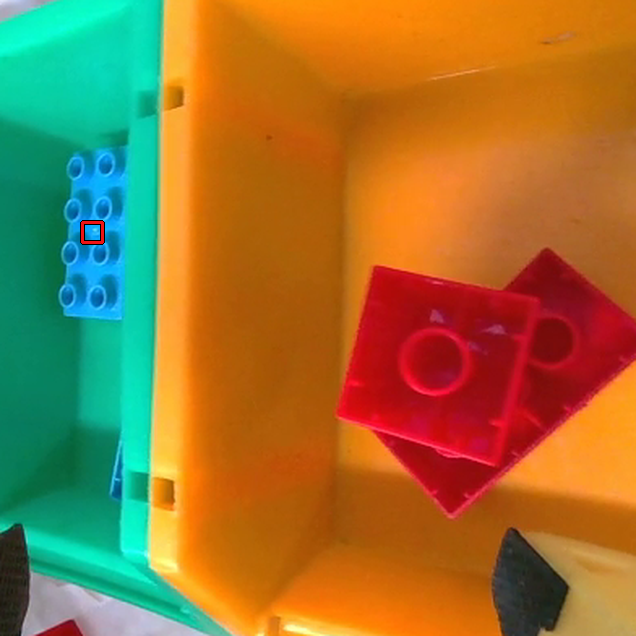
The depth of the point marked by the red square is 0.239 metres.
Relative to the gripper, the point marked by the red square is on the left.
